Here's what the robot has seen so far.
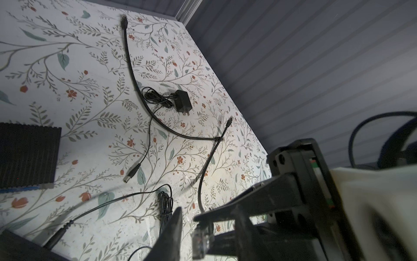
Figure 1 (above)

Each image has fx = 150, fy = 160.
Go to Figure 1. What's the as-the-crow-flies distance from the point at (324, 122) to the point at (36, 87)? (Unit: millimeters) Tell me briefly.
Somewhere around 784mm.
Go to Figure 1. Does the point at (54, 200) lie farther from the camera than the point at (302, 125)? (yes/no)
No
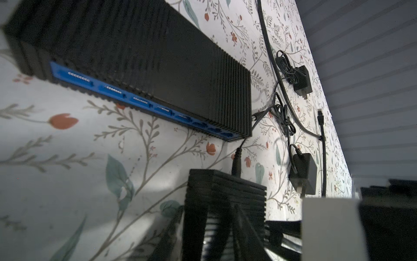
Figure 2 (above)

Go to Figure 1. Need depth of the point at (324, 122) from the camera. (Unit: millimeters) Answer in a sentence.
It's 570mm away.
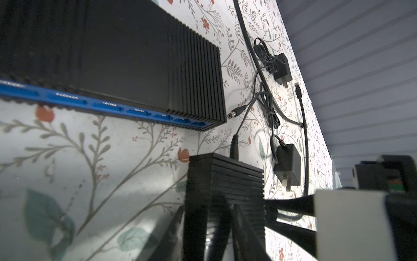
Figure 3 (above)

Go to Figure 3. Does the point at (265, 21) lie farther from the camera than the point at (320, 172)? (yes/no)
No
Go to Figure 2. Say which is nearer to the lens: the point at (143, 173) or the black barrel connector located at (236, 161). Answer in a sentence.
The point at (143, 173) is nearer the lens.
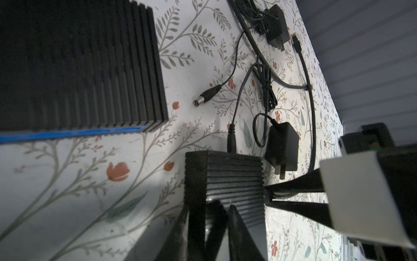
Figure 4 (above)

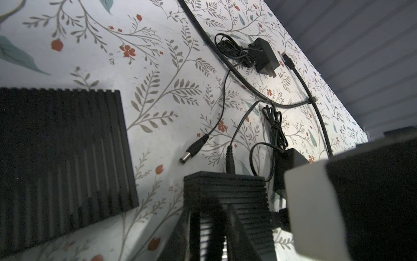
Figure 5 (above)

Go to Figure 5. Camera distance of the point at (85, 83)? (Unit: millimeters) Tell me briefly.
Maybe 108mm.
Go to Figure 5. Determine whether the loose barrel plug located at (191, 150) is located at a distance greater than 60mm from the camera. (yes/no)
Yes
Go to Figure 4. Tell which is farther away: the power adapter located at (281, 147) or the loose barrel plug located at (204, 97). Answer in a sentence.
The power adapter is further.
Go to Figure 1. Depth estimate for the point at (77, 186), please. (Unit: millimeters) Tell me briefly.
Maybe 196mm.
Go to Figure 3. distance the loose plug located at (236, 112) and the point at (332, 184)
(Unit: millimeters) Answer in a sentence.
I get 553mm.
